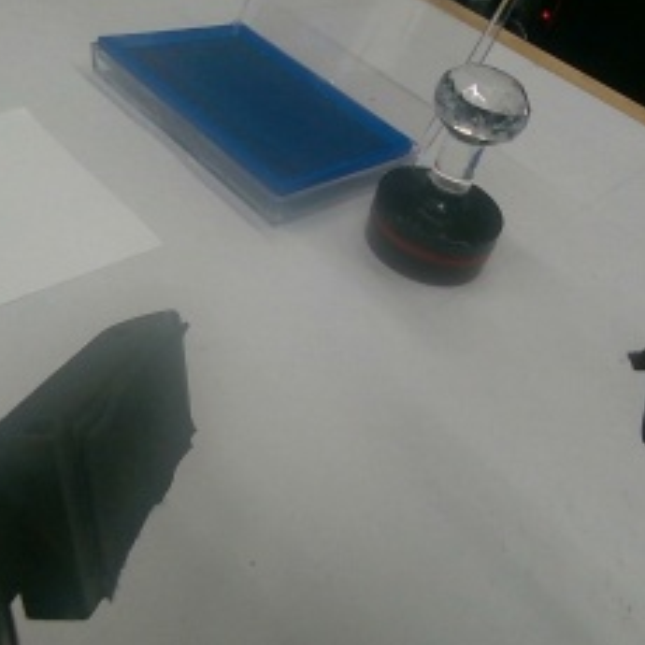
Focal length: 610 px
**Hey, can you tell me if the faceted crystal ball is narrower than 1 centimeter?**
no

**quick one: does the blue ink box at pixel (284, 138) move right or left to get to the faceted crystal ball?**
right

